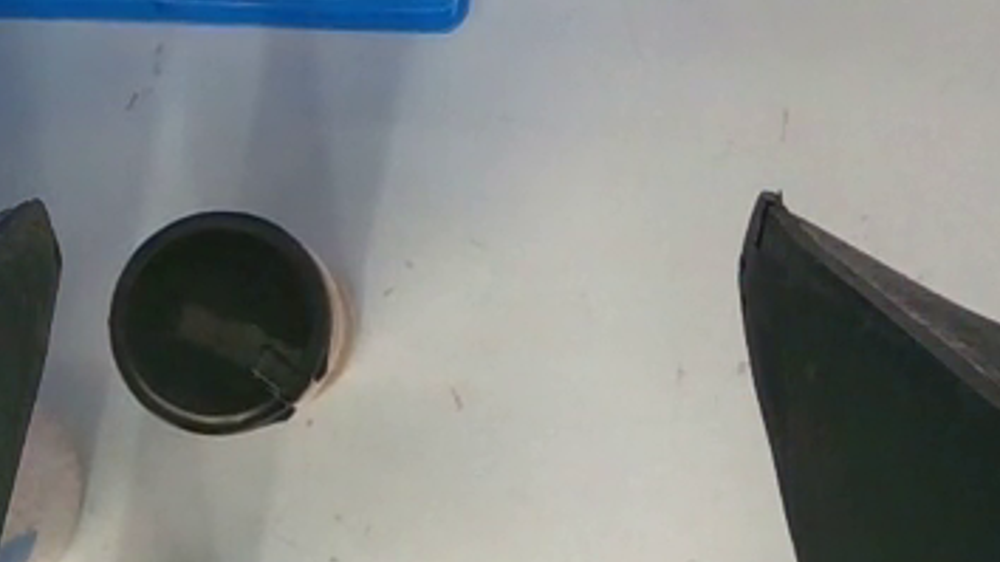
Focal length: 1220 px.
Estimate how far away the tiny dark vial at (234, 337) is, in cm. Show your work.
Actual size ≈ 4.2 cm
Endpoints: (141, 244), (301, 404)
Size in the image = √((301 − 141)² + (404 − 244)²) = 226 px
Depth = focal length × actual size / size in the image = 1220 × 4.2 / 226 = 22.7 cm
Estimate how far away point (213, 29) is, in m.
0.343
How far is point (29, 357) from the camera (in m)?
0.141
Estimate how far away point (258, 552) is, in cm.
31.5
